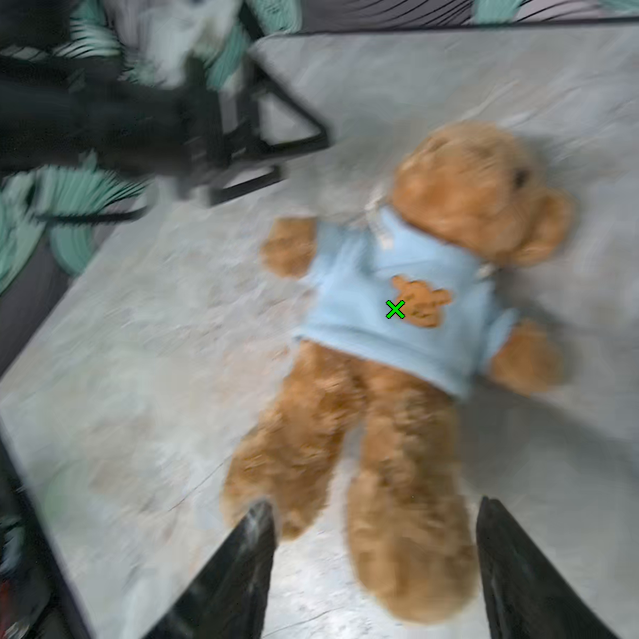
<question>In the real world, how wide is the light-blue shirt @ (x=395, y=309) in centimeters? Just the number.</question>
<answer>8.8</answer>
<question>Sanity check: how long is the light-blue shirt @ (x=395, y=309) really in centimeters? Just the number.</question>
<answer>14.0</answer>
